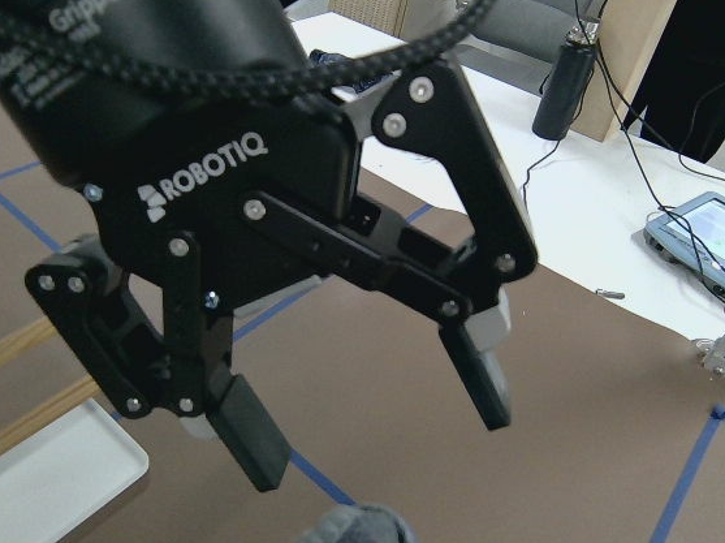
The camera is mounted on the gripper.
Quick one: depth of point (109, 339)?
7.2 in
Find the real distance, not the image one, between point (320, 430) and point (723, 414).
15.5 in
Please determine how far apart point (547, 158) and point (70, 404) are.
39.4 in
What is the distance between the camera and point (70, 404)?
15.9 in
